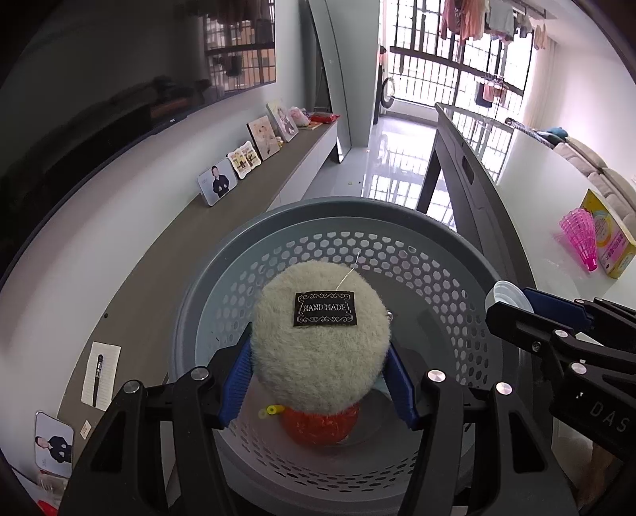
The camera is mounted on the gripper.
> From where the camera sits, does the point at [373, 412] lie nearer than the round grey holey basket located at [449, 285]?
No
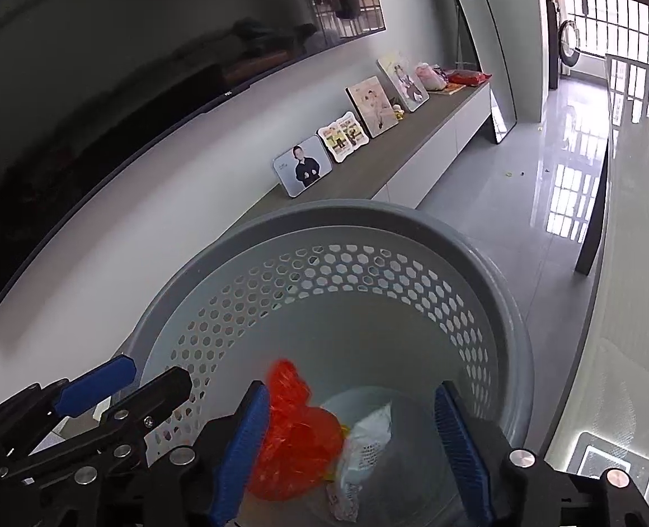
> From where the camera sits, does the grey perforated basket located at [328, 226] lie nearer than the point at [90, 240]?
Yes
